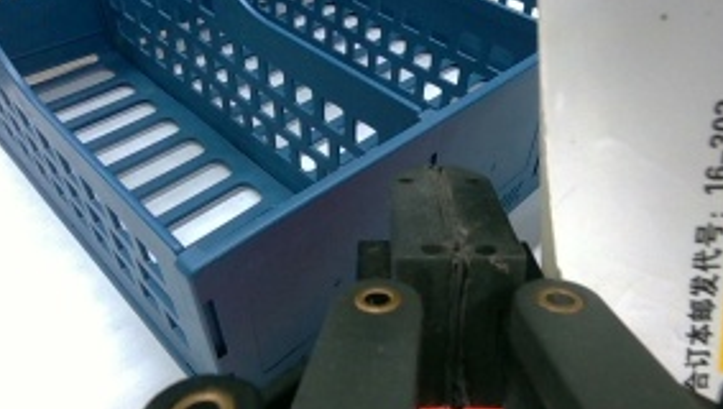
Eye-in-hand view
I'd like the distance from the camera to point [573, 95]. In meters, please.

0.100 m.

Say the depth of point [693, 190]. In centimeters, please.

10.0 cm.

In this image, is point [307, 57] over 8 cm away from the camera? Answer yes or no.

Yes.

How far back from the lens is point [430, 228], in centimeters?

8.7 cm.

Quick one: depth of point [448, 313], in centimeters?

8.1 cm.

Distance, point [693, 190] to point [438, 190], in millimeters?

48 mm.

